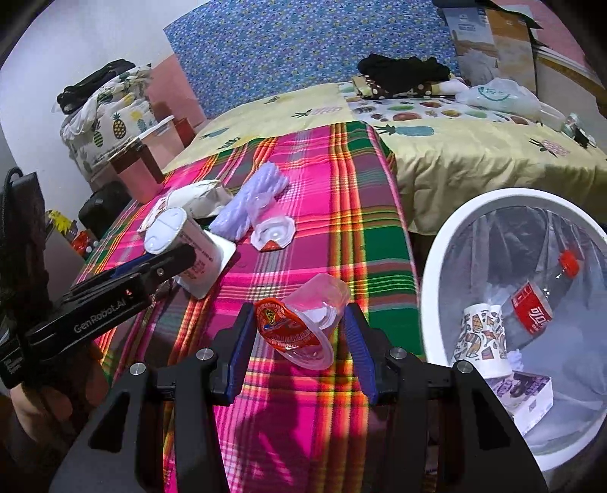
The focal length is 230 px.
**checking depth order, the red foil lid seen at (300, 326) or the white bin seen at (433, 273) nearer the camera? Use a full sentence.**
Checking the red foil lid seen at (300, 326) against the white bin seen at (433, 273), the one with less depth is the red foil lid.

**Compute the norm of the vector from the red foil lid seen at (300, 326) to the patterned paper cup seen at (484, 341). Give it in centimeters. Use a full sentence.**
The distance of the red foil lid seen at (300, 326) from the patterned paper cup seen at (484, 341) is about 18.7 cm.

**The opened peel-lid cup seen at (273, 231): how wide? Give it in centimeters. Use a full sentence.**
Width-wise, the opened peel-lid cup seen at (273, 231) comes in at 4.4 cm.

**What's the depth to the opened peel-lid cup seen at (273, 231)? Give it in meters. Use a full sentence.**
The opened peel-lid cup seen at (273, 231) appears at a camera distance of 0.226 m.

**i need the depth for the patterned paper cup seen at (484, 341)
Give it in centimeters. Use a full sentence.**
Seen from the camera, the patterned paper cup seen at (484, 341) lies at a depth of 15.5 cm.

